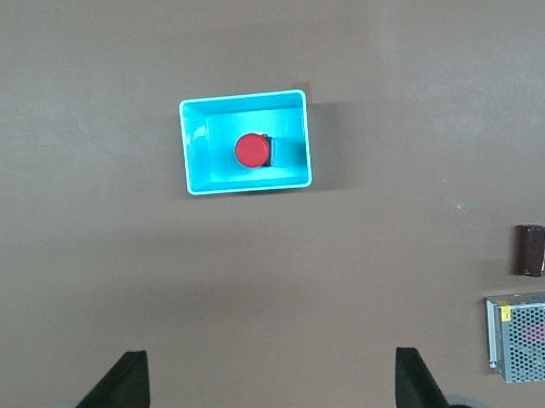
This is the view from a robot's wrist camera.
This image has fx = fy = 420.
Prompt: Are the camera and the spot at pixel (499, 118) separated by more than 10 in?
Response: yep

Prompt: camera to the box seen at (195, 148) distance pls
Response: 20.1 in

Prompt: how far between the spot at pixel (297, 118) and the spot at pixel (404, 398)
Response: 17.2 in

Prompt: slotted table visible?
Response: nope

Prompt: Where in the image do you see a button, and how far from the camera (in inches)?
Response: (251, 150), 18.4 in

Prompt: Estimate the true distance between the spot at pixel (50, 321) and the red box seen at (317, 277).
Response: no red box in this image

